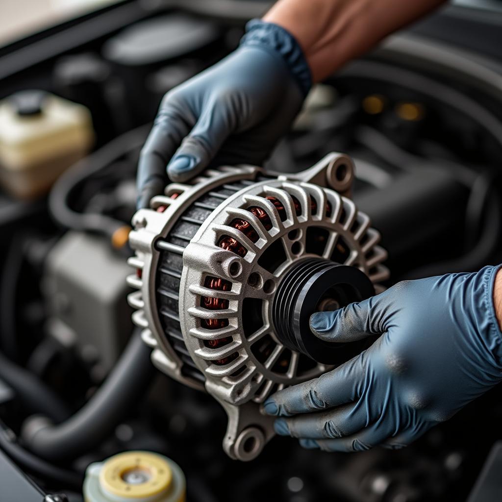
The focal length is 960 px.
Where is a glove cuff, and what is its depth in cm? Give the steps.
Pixel: (279, 47)
Edges: (249, 21), (311, 78)
Size in the image = sqrt((311 - 249)^2 + (78 - 21)^2) = 84 px
Physical size: about 6.3 cm
Depth = focal length * physical size / size in the image = 960 * 6.3 / 84 = 72.0 cm
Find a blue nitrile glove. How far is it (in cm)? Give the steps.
Pixel: (226, 111)
Edges: (138, 187), (300, 48)
Size in the image = sqrt((300 - 138)^2 + (187 - 48)^2) = 213 px
Physical size: about 15.5 cm
Depth = focal length * physical size / size in the image = 960 * 15.5 / 213 = 69.9 cm
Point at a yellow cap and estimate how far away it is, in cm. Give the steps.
Pixel: (135, 475)
Edges: (99, 476), (172, 474)
Size in the image = sqrt((172 - 99)^2 + (476 - 474)^2) = 73 px
Physical size: about 4.8 cm
Depth = focal length * physical size / size in the image = 960 * 4.8 / 73 = 63.1 cm
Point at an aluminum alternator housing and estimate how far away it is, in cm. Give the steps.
Pixel: (241, 278)
Edges: (193, 386), (334, 153)
Size in the image = sqrt((334 - 193)^2 + (386 - 153)^2) = 272 px
Physical size: about 16.8 cm
Depth = focal length * physical size / size in the image = 960 * 16.8 / 272 = 59.3 cm
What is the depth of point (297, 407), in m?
0.590
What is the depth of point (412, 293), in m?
0.560
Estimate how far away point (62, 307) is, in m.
0.827
